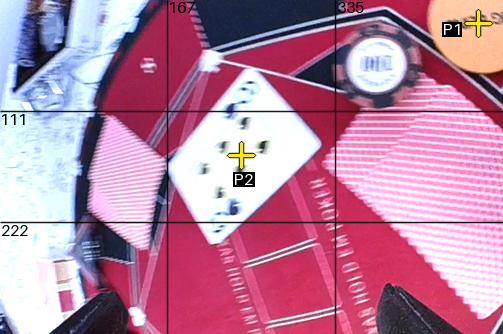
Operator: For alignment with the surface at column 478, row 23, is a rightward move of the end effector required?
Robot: Yes
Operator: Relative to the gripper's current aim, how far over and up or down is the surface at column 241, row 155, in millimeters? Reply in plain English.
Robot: Relative to where the gripper currently aims, the surface at column 241, row 155 lies 3 millimetres to the left and 3 millimetres up.
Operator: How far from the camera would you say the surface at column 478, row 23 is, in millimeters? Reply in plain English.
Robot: The surface at column 478, row 23 appears at a camera distance of 114 millimetres.
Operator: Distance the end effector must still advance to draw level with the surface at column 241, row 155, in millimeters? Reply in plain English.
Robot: Ignoring sideways offset, the surface at column 241, row 155 is ahead of the fingertips along the gripper's pointing direction by 102 millimetres.
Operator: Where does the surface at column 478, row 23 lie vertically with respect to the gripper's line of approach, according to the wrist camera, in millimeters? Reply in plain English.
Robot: Seen from the wrist camera, the surface at column 478, row 23 sits off the gripper axis vertically, at 87 millimetres up.
